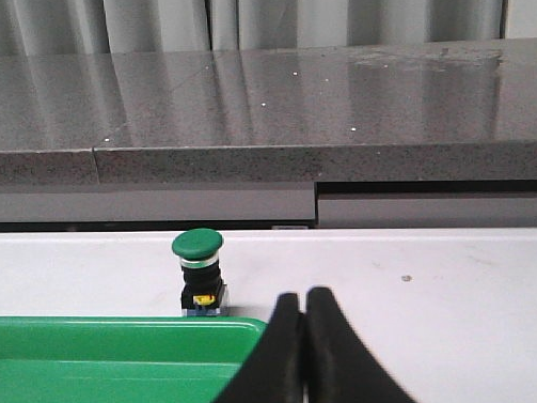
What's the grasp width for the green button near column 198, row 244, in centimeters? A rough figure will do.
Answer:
I'd estimate 4 centimeters.
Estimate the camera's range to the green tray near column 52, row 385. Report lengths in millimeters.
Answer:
I'd estimate 372 millimeters.
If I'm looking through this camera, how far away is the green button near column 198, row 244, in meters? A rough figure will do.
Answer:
0.39 meters.
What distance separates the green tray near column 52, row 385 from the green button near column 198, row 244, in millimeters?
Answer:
Around 138 millimeters.
